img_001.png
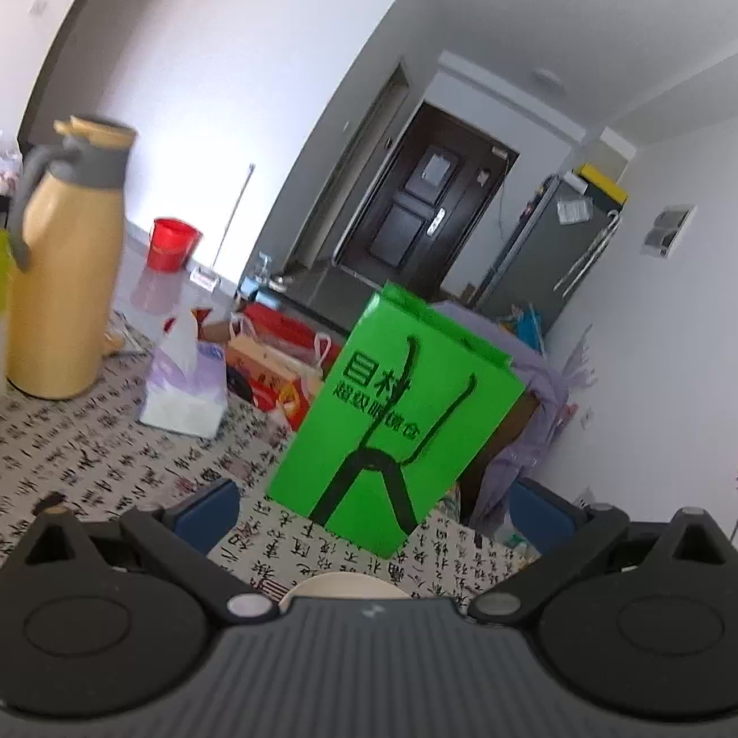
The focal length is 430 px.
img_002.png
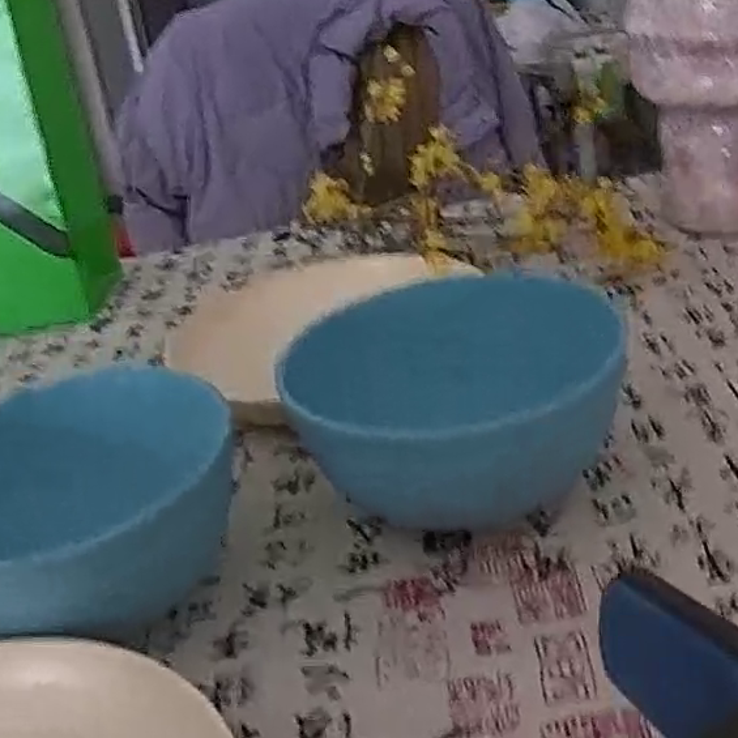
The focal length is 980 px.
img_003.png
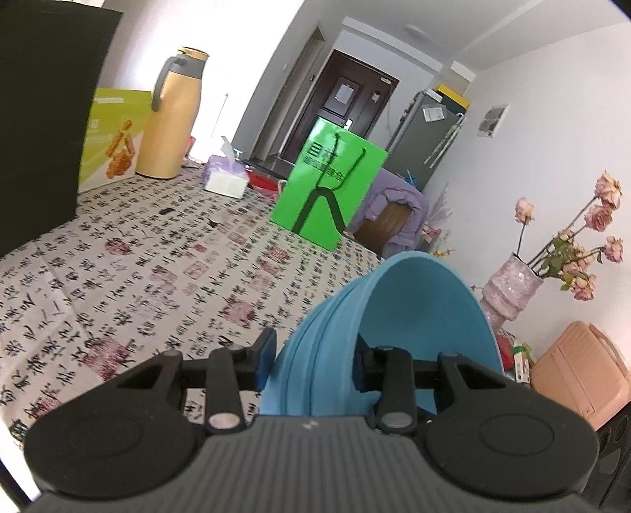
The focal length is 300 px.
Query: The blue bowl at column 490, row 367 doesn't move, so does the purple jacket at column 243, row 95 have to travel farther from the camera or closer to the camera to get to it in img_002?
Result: closer
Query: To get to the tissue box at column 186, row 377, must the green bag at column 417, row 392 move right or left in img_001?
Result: left
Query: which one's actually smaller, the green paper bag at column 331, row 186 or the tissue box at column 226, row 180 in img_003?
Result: tissue box
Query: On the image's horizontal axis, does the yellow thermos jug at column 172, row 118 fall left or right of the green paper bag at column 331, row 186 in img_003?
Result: left
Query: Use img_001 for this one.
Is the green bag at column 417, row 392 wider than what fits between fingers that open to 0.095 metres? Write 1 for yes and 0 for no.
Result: 1
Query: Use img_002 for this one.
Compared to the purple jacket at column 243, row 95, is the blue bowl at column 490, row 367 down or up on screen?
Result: down
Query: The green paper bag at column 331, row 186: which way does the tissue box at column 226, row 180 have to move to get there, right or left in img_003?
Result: right
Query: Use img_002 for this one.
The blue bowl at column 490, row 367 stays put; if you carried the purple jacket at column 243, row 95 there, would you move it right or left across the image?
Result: right
